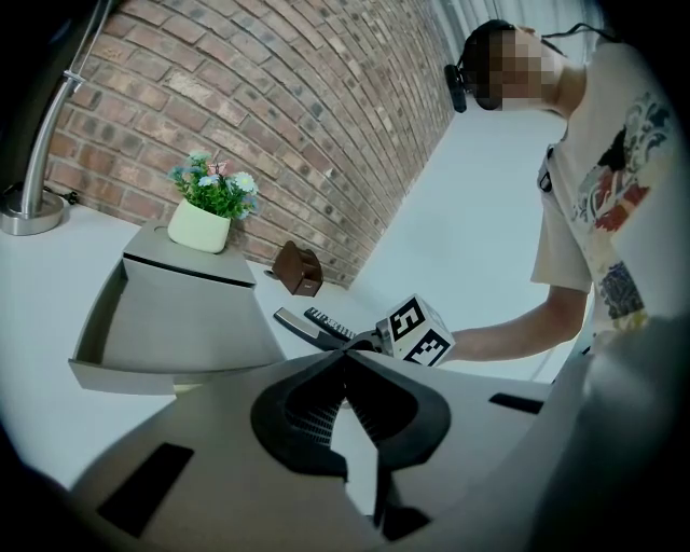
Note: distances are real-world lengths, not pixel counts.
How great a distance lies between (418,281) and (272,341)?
76.4cm

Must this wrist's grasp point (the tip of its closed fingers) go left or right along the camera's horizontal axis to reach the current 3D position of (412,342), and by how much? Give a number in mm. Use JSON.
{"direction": "right", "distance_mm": 73}

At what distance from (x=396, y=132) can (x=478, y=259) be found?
715 mm

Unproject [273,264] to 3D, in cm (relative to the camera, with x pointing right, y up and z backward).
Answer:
(-25.3, 3.3, -57.0)

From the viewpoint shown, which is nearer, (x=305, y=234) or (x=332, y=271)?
(x=305, y=234)

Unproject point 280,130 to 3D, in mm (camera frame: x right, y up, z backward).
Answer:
(-171, 397, -352)

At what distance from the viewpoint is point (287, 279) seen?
19.41 inches

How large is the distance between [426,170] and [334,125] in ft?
2.36

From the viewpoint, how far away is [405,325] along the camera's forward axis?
20.2 cm

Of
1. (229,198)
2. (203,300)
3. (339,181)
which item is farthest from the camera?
(339,181)

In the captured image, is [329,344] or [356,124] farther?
[356,124]

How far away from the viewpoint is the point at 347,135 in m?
0.48

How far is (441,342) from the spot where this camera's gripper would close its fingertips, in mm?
136

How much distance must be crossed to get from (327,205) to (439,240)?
0.60 m

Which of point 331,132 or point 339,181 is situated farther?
point 339,181

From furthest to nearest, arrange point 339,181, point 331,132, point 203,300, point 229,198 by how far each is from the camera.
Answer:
point 339,181 > point 331,132 > point 229,198 > point 203,300

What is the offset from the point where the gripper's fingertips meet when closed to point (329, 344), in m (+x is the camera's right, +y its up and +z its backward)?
(-0.036, -0.094, -0.212)

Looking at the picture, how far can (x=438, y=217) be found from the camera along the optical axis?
0.79 m

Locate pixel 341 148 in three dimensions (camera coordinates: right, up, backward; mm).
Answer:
(-5, 445, -496)

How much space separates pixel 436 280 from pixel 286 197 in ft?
2.48

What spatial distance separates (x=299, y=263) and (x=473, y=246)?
0.81m

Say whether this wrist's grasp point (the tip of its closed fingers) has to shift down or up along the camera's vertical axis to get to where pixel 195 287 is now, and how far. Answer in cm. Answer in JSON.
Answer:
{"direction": "up", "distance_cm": 3.1}

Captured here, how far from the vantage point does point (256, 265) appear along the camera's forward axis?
1.638ft

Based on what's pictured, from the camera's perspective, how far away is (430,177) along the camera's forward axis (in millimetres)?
846

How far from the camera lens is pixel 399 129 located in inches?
23.48

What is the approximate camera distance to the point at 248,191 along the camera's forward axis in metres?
0.24

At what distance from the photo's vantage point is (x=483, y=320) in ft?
1.94
